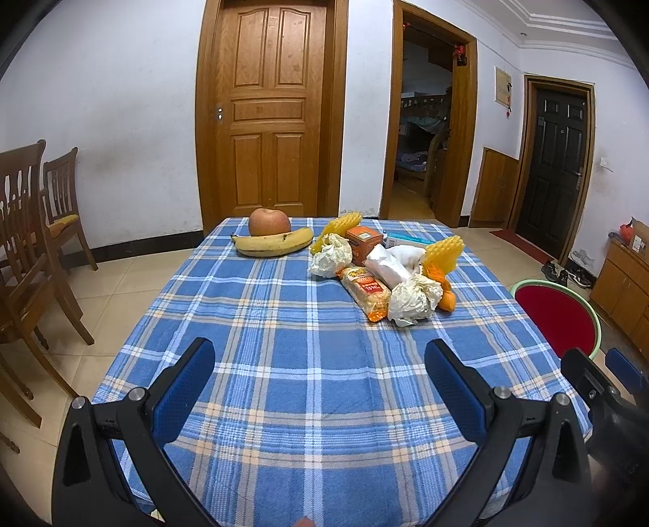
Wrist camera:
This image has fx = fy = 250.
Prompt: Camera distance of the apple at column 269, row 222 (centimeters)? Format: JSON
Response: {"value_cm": 41.0}

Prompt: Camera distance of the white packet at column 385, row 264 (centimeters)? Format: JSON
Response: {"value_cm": 31.0}

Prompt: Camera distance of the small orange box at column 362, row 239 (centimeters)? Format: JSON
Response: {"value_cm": 36.2}

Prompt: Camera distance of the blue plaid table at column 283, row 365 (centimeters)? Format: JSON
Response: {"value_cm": 22.4}

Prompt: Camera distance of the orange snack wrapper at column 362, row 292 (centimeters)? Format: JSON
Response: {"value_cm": 30.0}

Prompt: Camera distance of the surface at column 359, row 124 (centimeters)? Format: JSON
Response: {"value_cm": 152.4}

